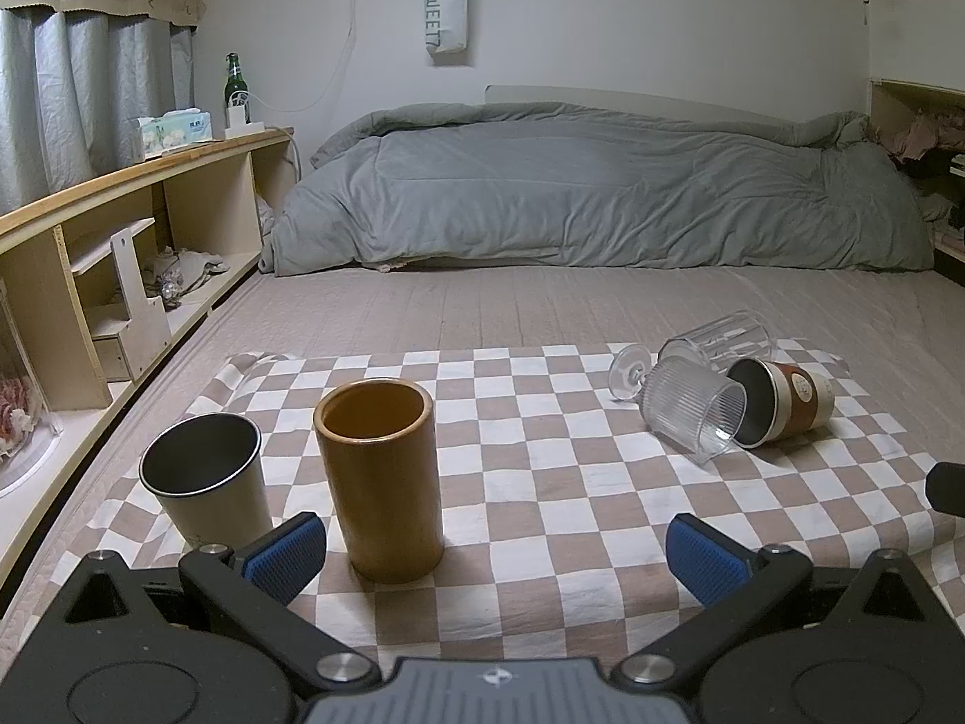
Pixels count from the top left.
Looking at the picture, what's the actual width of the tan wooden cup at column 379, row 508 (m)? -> 0.065 m
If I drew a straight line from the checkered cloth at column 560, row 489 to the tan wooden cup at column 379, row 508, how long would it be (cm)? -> 16.3 cm
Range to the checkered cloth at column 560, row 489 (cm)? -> 40.0 cm
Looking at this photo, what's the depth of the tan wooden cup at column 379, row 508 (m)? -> 0.288 m
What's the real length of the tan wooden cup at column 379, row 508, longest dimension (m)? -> 0.133 m
